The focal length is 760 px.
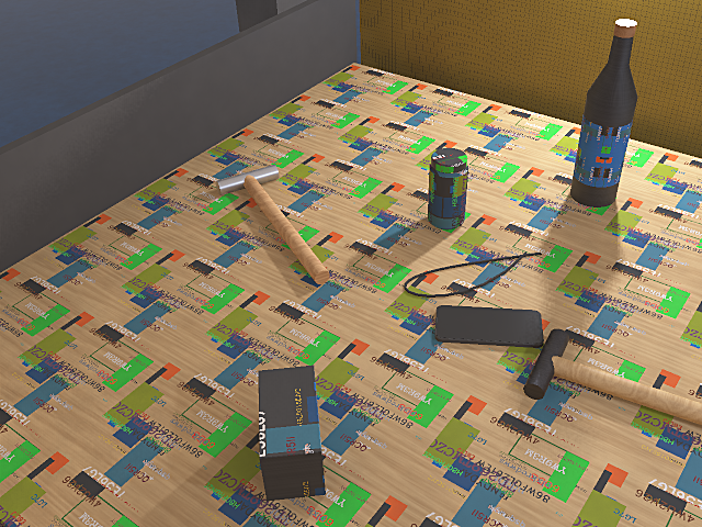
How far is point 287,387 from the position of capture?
88.2cm

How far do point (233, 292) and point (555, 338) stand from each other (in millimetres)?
468

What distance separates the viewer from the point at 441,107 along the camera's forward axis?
1579mm

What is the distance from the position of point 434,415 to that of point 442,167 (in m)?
0.41

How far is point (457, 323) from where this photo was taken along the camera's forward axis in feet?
3.47

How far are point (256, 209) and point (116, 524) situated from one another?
24.11 inches

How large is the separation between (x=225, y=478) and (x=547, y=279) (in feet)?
1.82

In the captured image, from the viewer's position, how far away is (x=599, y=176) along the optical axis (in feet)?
4.07

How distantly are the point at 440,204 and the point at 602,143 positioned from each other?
27.3 cm

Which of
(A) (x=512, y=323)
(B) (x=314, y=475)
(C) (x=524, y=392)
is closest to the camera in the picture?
(B) (x=314, y=475)

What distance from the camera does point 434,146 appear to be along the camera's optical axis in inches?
57.23

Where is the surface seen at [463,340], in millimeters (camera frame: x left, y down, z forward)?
(-152, 105, 1032)

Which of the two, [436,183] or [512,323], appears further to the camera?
[436,183]

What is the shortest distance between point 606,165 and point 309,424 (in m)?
0.69

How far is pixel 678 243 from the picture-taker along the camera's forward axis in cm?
119.4

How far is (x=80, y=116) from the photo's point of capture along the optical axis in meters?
1.21

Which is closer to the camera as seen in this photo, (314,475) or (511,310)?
(314,475)

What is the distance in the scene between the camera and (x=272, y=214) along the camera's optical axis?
1253 mm

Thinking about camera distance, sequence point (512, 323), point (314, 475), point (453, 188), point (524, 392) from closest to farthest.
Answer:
point (314, 475) < point (524, 392) < point (512, 323) < point (453, 188)

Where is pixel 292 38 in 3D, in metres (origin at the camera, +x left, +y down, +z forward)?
(0.120, -0.459, 1.561)

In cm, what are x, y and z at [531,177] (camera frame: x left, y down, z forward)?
(-32.1, -15.3, 135.7)

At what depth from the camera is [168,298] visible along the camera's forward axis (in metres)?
1.13

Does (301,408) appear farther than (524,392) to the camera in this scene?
No
